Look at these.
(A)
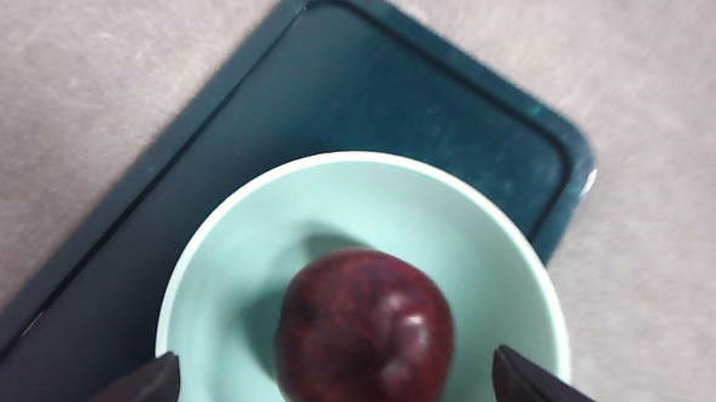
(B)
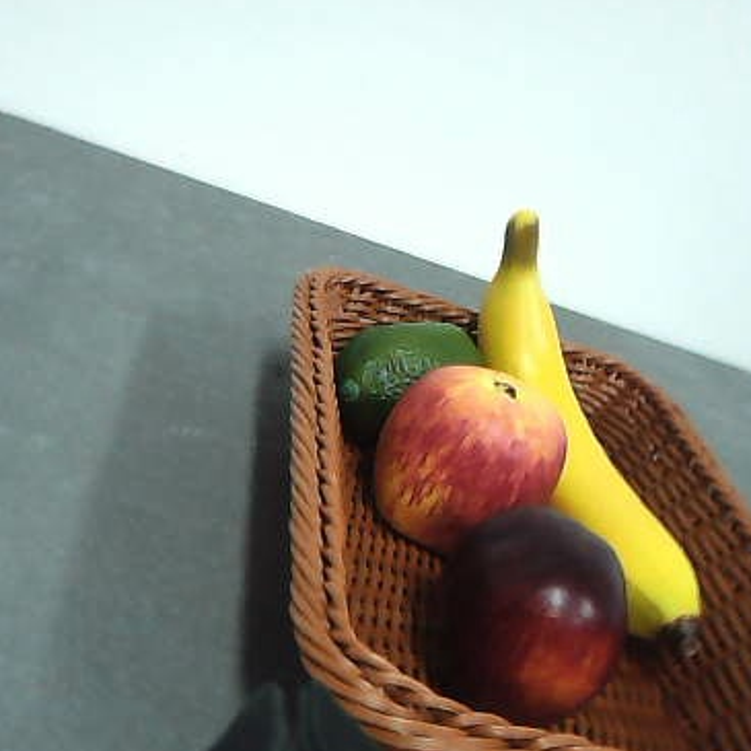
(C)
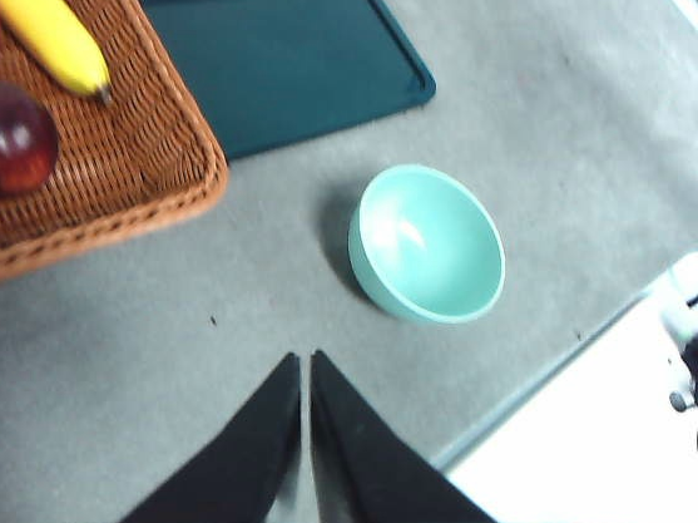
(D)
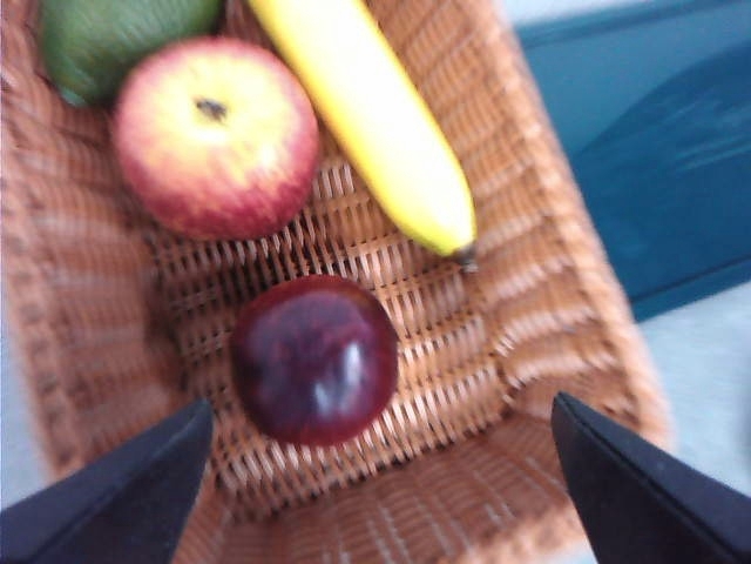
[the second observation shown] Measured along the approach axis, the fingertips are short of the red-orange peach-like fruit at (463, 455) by 21.3 cm.
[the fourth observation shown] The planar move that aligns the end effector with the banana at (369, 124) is 0.7 cm left and 5.6 cm up.
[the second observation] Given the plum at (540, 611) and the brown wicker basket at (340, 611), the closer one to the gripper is the brown wicker basket.
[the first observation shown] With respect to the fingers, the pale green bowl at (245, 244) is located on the left.
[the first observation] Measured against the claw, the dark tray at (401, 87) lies right.
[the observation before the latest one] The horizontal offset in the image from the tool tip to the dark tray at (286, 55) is 1.9 cm left.
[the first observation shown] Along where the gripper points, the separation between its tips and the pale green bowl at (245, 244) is 7.4 cm.
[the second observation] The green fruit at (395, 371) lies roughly 28.1 cm from the fingertips.
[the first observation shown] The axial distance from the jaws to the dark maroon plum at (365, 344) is 3.6 cm.
